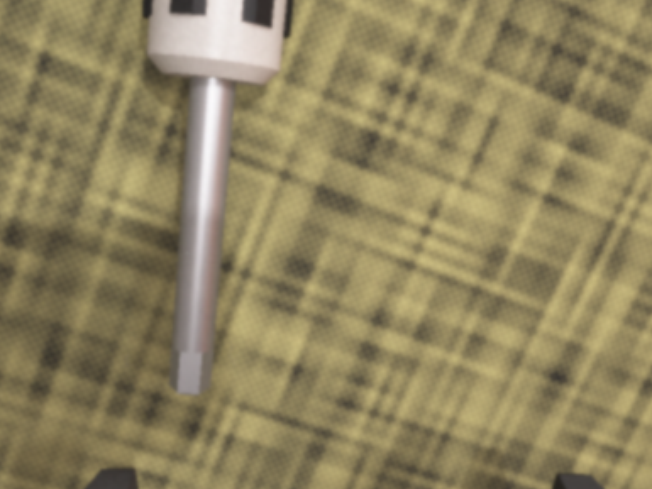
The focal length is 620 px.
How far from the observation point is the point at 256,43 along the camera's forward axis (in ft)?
0.370

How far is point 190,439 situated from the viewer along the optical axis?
153mm

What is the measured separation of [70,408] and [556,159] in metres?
0.132

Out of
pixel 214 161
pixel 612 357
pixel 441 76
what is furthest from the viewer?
pixel 612 357

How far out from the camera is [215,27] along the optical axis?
0.109 m

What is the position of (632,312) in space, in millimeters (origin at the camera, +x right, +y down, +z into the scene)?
(79, 17, 161)

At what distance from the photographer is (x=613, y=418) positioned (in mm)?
167

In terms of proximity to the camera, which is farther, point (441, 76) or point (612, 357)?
point (612, 357)

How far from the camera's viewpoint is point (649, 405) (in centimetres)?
16.8

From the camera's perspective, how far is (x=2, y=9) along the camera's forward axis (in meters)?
0.128

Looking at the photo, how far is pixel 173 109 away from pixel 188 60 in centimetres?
2.8

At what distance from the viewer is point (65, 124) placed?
13.4 cm

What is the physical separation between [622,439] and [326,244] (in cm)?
9.8

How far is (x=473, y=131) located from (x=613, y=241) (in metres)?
0.047

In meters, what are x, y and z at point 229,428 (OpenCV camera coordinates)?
(-0.024, 0.046, 0.154)

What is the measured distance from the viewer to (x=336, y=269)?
0.149m

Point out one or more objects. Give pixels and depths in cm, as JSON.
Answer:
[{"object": "screwdriver", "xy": [217, 36], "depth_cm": 10.9}]
